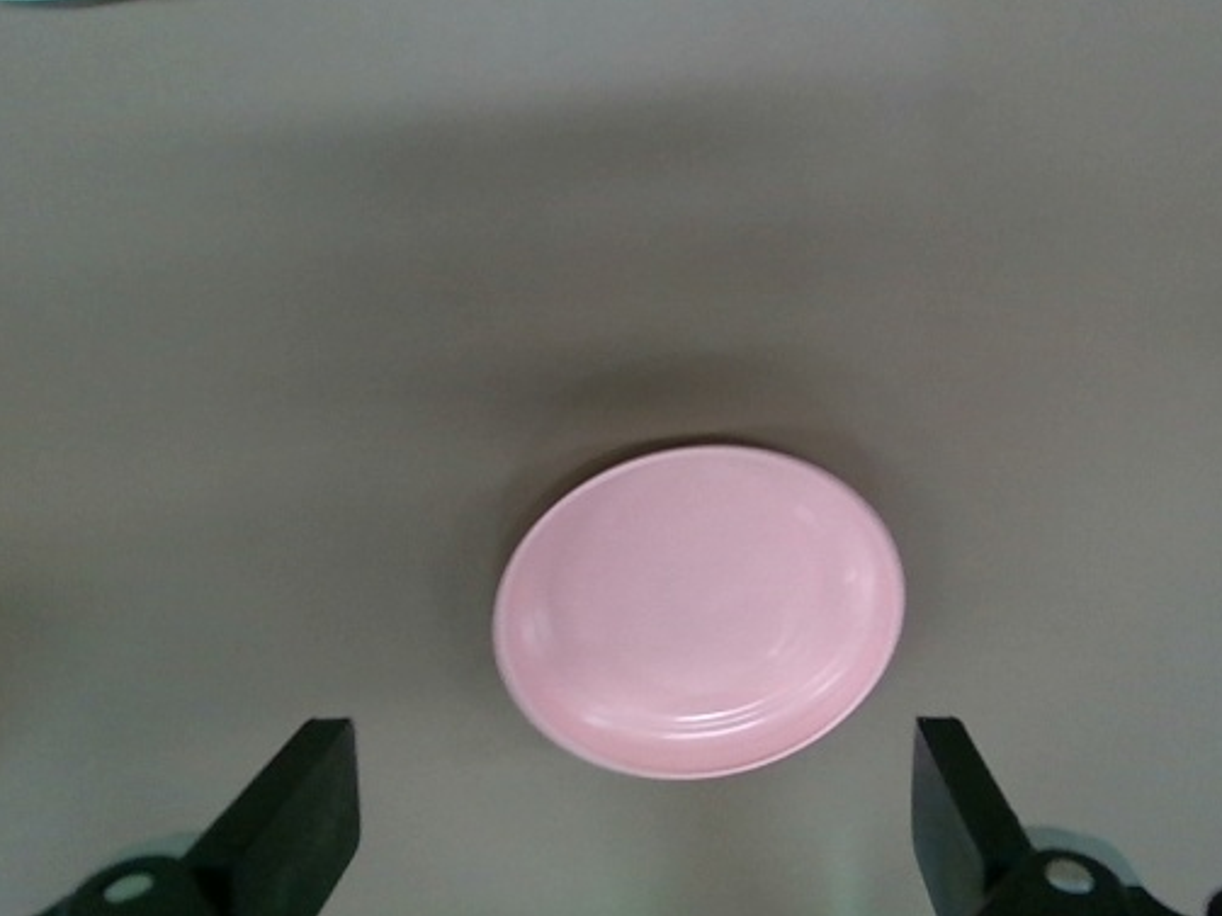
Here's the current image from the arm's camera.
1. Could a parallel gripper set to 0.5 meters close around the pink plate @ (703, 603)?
yes
